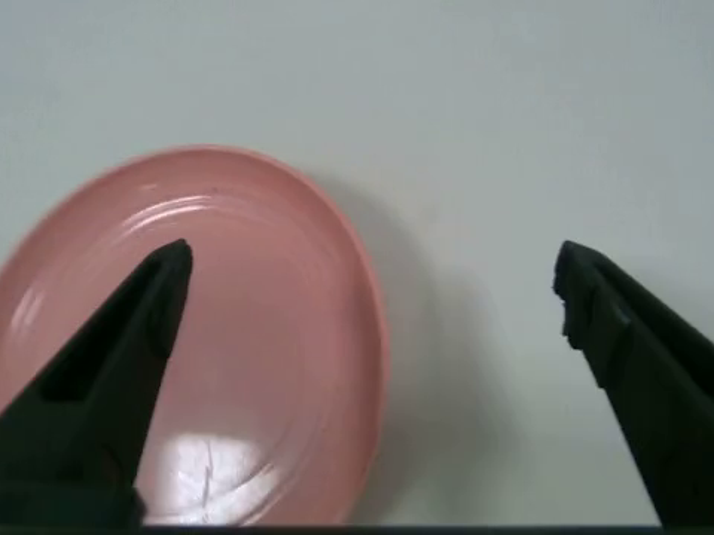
Operator: Looking at this photo, what's the depth of pixel [635, 248] in centimeters? Just the number.
Robot: 17.0
Operator: Looking at this photo, what's the depth of the pink plate at [255, 327] in centimeters? Just the number.
Robot: 18.6
Operator: Looking at this photo, what's the depth of pixel [415, 88] in centimeters? Just the number.
Robot: 22.4
Operator: Looking at this photo, what's the depth of pixel [537, 336] in centimeters? Just the number.
Robot: 16.3
